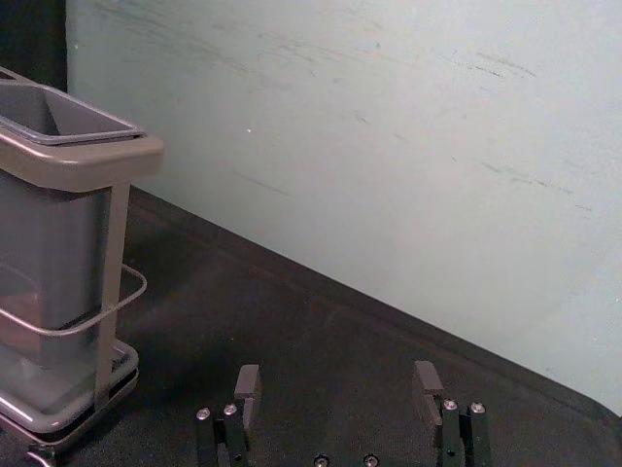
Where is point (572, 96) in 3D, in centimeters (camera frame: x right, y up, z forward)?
(37.5, 19.6, 54.1)

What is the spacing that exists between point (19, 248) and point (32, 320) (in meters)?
0.041

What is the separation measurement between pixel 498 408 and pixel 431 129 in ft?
1.395

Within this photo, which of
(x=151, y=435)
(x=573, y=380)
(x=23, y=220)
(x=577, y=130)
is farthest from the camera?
(x=573, y=380)

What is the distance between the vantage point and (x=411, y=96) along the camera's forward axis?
0.606 meters

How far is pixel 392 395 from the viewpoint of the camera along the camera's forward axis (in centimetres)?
32.0

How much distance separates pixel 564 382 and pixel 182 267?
2.336 feet

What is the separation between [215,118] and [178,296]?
47.9cm

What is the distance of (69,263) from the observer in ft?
0.544

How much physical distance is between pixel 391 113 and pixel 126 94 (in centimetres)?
52.8

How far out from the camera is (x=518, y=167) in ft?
1.950

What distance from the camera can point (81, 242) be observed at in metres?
0.165

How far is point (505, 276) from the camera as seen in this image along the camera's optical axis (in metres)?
0.658

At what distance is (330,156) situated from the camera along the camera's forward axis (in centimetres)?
68.0

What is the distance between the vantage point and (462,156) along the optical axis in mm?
614

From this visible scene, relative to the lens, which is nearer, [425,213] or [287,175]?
[425,213]

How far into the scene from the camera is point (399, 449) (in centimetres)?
28.8

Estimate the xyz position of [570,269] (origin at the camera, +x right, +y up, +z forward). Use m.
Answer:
(0.425, -0.057, 0.622)

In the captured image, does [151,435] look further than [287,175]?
No

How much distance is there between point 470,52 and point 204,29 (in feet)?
1.469

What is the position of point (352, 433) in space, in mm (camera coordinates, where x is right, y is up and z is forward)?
(31, -149, 285)

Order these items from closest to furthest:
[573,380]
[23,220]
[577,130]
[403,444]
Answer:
[23,220]
[403,444]
[577,130]
[573,380]

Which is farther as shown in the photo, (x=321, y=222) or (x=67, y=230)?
(x=321, y=222)
